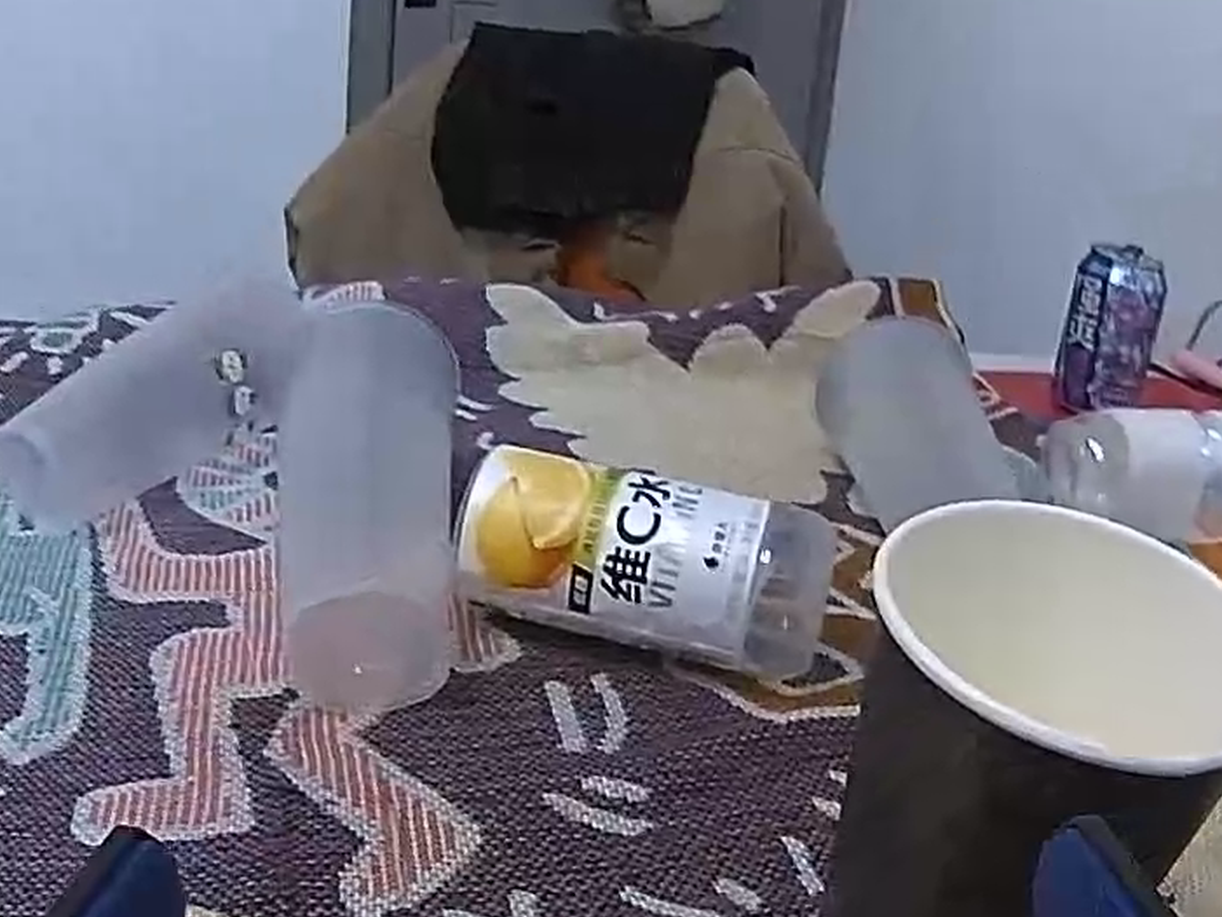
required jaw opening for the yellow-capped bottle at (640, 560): 6 cm
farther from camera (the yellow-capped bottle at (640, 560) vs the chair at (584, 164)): the chair
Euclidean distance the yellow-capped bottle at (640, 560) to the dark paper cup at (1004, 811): 20 cm
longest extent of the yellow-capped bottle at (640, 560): 13 cm
